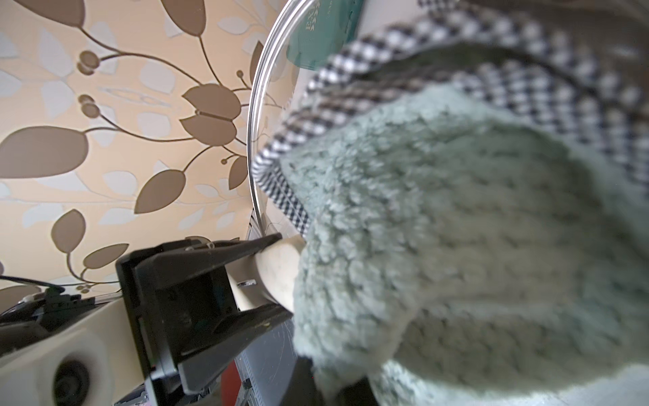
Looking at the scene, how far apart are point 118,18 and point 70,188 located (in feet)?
1.181

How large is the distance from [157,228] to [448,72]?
81.4 cm

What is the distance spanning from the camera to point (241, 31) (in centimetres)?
55.4

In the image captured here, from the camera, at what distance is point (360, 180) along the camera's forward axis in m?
0.070

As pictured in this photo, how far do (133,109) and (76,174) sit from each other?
18.5 cm

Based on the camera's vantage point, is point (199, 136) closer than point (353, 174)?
No

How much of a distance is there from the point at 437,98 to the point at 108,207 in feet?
2.546

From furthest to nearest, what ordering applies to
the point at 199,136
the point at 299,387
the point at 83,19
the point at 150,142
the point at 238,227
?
the point at 238,227 > the point at 199,136 > the point at 150,142 > the point at 83,19 > the point at 299,387

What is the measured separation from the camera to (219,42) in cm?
54.0

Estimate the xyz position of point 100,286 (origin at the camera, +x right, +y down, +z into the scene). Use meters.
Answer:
(-0.651, 0.232, 0.651)

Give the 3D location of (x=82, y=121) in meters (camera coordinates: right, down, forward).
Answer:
(-0.512, -0.152, 0.475)

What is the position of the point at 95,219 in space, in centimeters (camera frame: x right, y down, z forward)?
(-58.2, 4.5, 56.8)

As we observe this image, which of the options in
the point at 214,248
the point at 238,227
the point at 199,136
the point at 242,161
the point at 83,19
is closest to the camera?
the point at 214,248

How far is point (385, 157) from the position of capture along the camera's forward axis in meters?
0.068

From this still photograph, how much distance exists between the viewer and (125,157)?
542 mm

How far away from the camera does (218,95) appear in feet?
1.935

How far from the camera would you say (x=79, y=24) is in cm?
41.8

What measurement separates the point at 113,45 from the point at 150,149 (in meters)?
0.204

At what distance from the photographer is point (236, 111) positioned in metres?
0.632

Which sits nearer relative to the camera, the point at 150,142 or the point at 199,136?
the point at 150,142

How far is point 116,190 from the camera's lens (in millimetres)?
563

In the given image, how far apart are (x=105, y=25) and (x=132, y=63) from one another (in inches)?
2.47

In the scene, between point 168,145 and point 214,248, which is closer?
point 214,248
